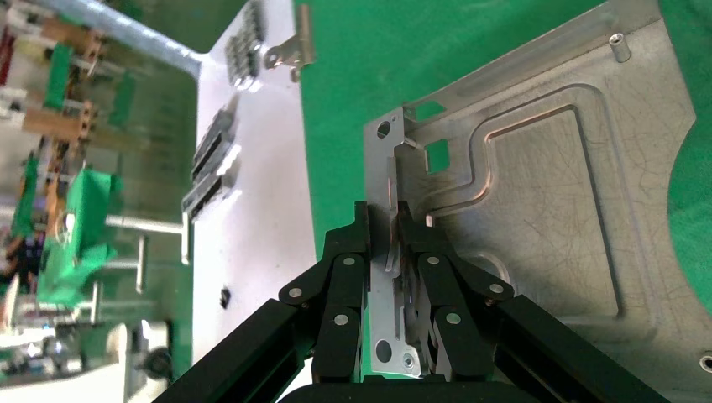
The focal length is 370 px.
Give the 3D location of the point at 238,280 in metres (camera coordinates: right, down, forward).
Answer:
(-0.199, 0.126, 0.613)

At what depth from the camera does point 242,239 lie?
0.62 m

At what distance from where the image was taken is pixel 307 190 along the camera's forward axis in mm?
534

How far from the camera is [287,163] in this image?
0.57m

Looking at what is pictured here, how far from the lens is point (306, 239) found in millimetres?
517

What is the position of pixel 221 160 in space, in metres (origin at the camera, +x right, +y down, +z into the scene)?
(-0.264, -0.088, 0.711)

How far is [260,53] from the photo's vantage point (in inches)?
26.59

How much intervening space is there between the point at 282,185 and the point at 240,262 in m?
0.16

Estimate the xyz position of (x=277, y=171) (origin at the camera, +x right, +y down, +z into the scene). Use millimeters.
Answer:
(-128, -55, 587)

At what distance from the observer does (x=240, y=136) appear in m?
0.68

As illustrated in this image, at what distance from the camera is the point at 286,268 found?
0.54 meters

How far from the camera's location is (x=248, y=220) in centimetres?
62.1

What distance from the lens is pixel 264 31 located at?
68.3cm
